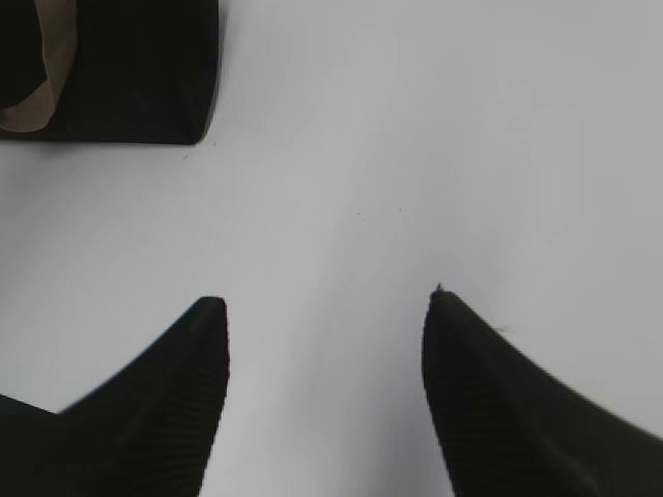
the bag at (37, 28) lateral side: left
the bag at (37, 28) up/down offset (gripper frame): 5.4 cm up
tool tip to the bag at (37, 28) along axis: 27.4 cm
